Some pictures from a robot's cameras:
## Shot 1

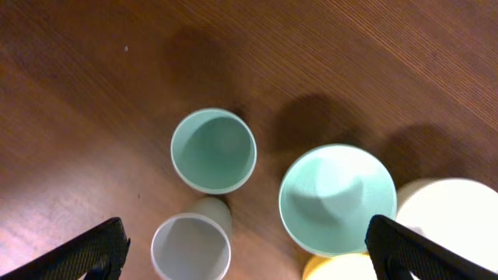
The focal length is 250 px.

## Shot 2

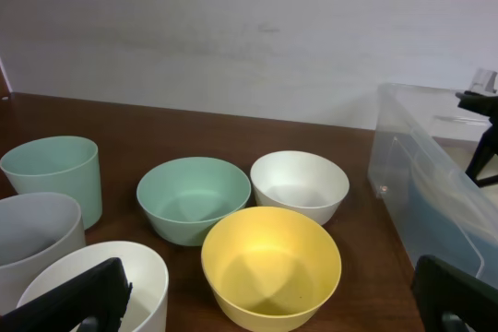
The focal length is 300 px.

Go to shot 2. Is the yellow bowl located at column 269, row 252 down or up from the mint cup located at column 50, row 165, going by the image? down
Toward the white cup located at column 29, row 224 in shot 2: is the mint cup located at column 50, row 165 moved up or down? down
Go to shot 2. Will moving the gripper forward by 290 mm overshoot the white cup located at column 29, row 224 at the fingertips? yes
